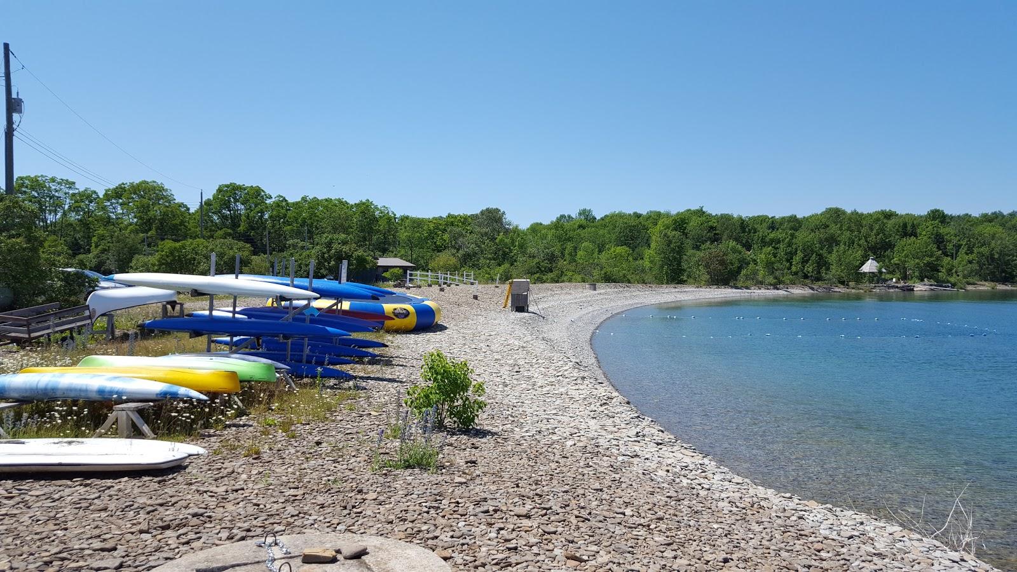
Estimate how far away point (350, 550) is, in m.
5.309
